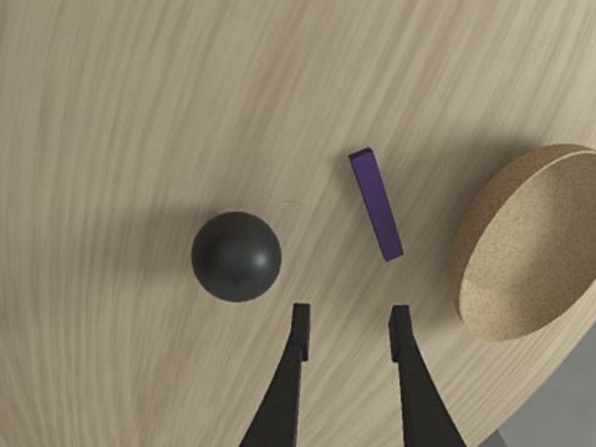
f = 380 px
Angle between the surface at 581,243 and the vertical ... 34 degrees
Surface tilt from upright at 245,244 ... 40 degrees
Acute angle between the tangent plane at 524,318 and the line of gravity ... 14 degrees
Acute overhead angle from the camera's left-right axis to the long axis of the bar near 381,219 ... 68 degrees
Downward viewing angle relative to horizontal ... 59 degrees
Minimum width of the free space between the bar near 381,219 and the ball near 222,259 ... 0.048 m
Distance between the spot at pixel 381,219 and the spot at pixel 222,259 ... 0.087 m
